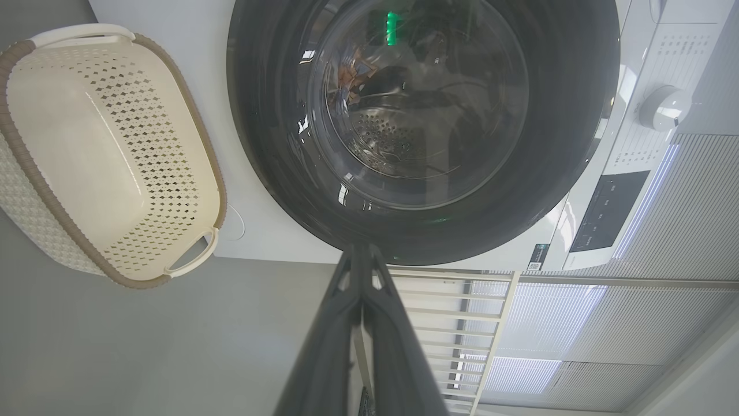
What is the Euclidean distance between the door seen at x=277, y=115 and the point at x=432, y=205?
=> Approx. 0.26 metres
Give me the range from the camera to the door seen at x=277, y=115.
=> Approx. 0.38 metres
Compared with the point at x=590, y=104, is the point at x=432, y=205 closer to the camera? True or false?
=> False
What's the range from the camera to the point at x=571, y=119?
=> Approx. 0.32 metres
From the camera's point of view, is the point at x=574, y=91 or the point at x=273, y=118 farther away?
=> The point at x=273, y=118
